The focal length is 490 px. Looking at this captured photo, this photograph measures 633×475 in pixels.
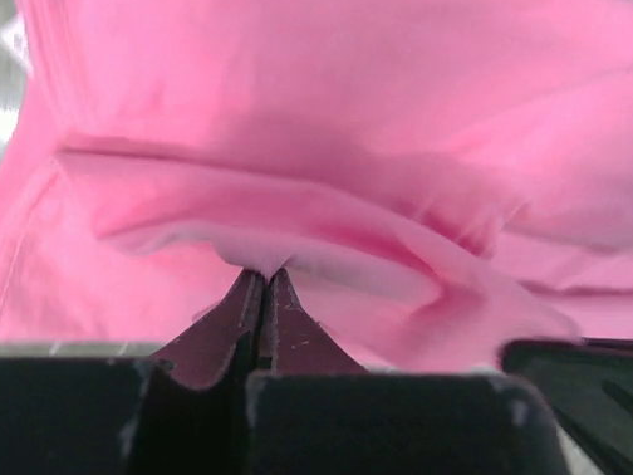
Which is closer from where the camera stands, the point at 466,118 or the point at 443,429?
the point at 443,429

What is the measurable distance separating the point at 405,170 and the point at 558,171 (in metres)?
0.091

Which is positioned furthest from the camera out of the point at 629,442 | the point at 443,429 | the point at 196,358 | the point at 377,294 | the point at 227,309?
the point at 377,294

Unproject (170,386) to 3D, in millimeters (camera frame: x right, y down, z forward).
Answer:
(-12, 12, 40)

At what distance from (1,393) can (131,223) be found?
0.590 ft

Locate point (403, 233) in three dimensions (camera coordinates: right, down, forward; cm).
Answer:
(4.0, -0.2, 23.2)

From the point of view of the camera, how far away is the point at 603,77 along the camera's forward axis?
0.247 meters

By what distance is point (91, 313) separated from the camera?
9.06 inches

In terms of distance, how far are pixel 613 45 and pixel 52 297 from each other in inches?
11.42

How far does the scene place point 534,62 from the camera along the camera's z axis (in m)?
0.231

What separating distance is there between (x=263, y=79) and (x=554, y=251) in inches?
7.86

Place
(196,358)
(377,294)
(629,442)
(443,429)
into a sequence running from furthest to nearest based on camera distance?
(377,294)
(629,442)
(196,358)
(443,429)

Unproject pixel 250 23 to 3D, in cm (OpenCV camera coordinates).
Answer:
(-2.6, -8.4, 18.9)

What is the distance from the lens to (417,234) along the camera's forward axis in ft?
0.767

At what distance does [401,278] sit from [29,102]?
17.0 centimetres

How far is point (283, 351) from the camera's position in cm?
8.3

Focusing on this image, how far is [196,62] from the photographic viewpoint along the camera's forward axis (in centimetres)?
18.8

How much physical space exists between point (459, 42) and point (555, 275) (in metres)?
0.164

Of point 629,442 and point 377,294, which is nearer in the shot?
point 629,442

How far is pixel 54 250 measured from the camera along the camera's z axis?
20.9cm

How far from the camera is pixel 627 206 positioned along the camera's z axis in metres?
0.293

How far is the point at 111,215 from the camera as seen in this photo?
19.9 cm

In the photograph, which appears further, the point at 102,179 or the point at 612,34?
the point at 612,34
